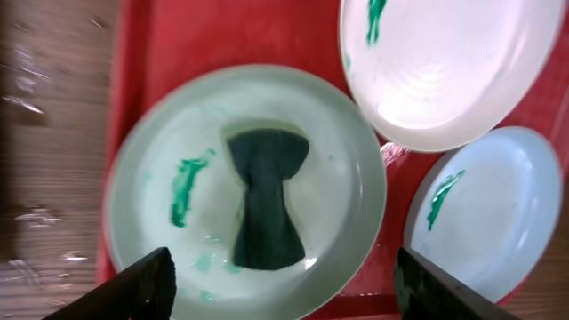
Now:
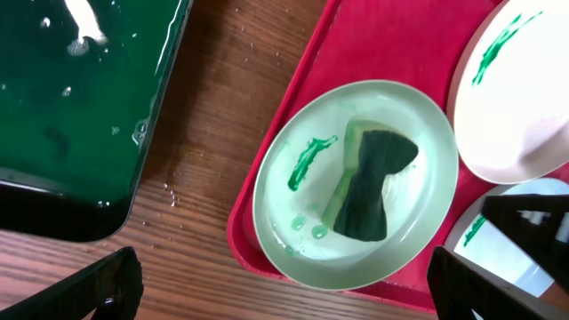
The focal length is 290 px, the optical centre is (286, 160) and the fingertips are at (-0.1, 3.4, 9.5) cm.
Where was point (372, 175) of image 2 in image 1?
[259, 187]
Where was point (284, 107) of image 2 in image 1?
[115, 131]
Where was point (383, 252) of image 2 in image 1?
[326, 266]
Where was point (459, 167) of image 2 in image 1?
[382, 146]
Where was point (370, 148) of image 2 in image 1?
[244, 155]
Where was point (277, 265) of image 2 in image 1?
out of view
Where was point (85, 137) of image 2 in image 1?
out of view
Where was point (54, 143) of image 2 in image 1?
out of view
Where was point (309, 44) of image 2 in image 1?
[122, 45]
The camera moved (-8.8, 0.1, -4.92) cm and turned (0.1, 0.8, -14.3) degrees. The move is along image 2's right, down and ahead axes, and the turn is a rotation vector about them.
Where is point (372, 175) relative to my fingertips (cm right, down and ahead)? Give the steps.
Same point in image 1: (259, 187)
Lens distortion: small
With the camera's turn undone = (259, 187) rotated by (-0.1, -0.8, 14.3) degrees = (249, 180)
Shift in x = 249 - 372 = -123 px
Pixels from centre = 249 - 286 = -37 px
Depth = (focal length * move right - pixels from centre * move ahead) / shift = (290 * (-8.8) - (-37) * (-4.92)) / (-123) = (-2552 - 182.04) / (-123) = -2734.04 / (-123) = 22.2 cm
Right of the camera = (x - centre x) * depth / focal length = (372 - 286) * 22.2 / 290 = 6.6 cm
Down from the camera = (y - centre y) * depth / focal length = (175 - 160) * 22.2 / 290 = 1.1 cm
Offset = (right, down, depth) - fingertips = (6.6, 1.1, 22.2) - (-0.1, 3.4, 9.5) = (6.7, -2.3, 12.7) cm
Between the fingers? no
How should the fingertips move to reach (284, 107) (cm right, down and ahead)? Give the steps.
Same point in image 1: (115, 131)
Lens distortion: small
With the camera's turn undone = (115, 131) rotated by (-0.1, -0.8, 14.3) degrees = (122, 89)
Shift in x = 122 - 284 = -162 px
Pixels from centre = 122 - 286 = -164 px
Depth = (focal length * move right - pixels from centre * move ahead) / shift = (290 * (-8.8) - (-164) * (-4.92)) / (-162) = (-2552 - 806.88) / (-162) = -3358.88 / (-162) = 20.7 cm
Right of the camera = (x - centre x) * depth / focal length = (284 - 286) * 20.7 / 290 = -0.1 cm
Down from the camera = (y - centre y) * depth / focal length = (107 - 160) * 20.7 / 290 = -3.8 cm
Offset = (right, down, depth) - fingertips = (-0.1, -3.8, 20.7) - (-0.1, 3.4, 9.5) = (0.0, -7.2, 11.2) cm
Between the fingers? no
